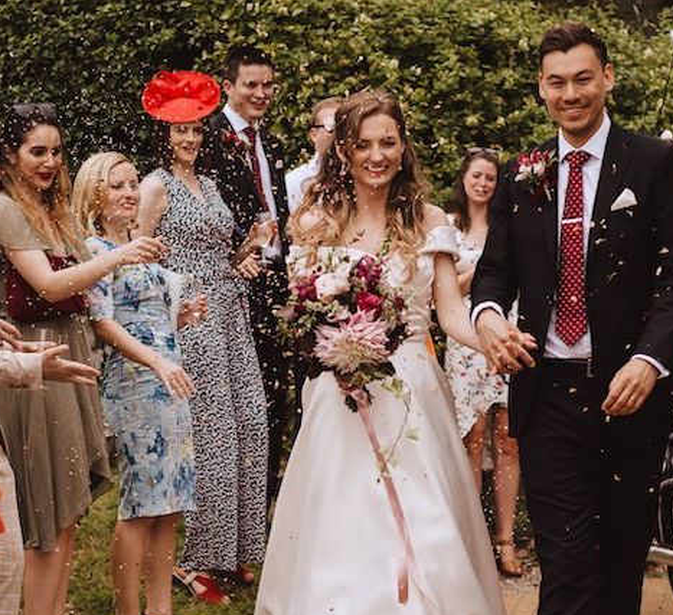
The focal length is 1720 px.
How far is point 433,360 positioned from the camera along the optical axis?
20.4ft

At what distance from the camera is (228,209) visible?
29.0ft

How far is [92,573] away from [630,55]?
239 inches

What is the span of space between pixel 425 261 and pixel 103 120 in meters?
5.79

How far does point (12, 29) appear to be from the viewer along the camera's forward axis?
12.2 m

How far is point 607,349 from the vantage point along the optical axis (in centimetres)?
546

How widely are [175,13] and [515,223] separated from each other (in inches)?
267

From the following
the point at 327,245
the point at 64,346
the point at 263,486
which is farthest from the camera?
the point at 263,486

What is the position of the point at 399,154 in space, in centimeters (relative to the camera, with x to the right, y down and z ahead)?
(24, -57, 645)

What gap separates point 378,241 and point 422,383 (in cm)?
63

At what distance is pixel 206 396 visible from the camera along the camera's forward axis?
8658 mm

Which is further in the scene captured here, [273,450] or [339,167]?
[273,450]

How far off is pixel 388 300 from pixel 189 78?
110 inches

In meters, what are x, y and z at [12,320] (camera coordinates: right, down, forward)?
(-1.29, 0.05, 6.90)

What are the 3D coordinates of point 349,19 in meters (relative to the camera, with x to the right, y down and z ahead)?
(0.09, -2.01, 12.07)

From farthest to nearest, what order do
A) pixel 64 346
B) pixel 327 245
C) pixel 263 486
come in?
1. pixel 263 486
2. pixel 327 245
3. pixel 64 346

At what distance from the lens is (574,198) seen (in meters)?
5.56

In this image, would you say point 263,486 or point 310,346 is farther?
point 263,486

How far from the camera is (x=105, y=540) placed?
10.4m

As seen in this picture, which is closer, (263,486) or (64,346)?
(64,346)

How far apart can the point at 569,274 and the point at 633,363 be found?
16.7 inches

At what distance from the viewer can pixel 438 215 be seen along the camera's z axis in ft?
21.3

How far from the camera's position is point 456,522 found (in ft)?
19.2
